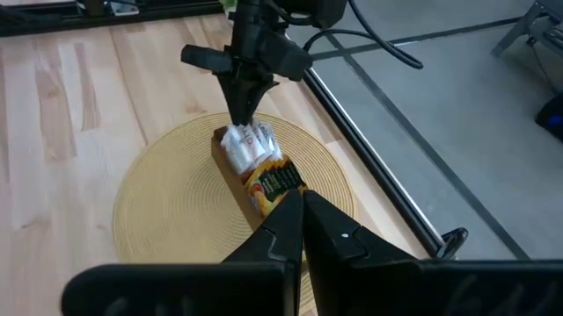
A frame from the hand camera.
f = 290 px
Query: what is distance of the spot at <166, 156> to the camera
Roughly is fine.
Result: Roughly 47 cm.
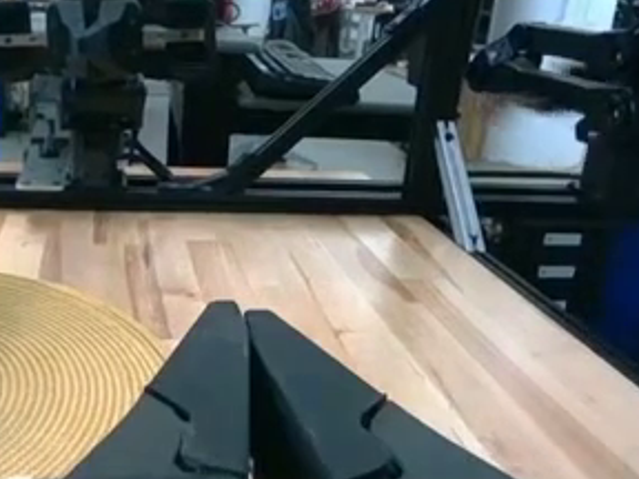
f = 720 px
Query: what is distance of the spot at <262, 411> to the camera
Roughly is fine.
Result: Roughly 9 cm.
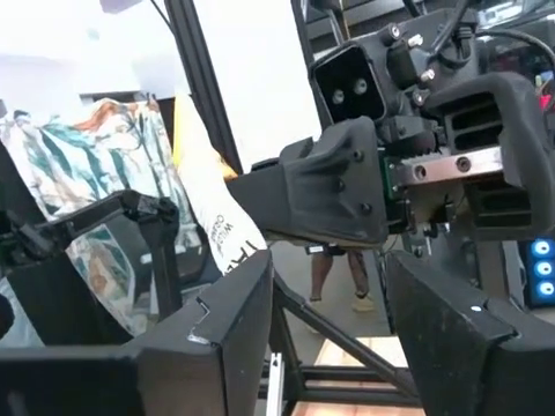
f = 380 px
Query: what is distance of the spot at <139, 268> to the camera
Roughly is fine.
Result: Roughly 241 cm.
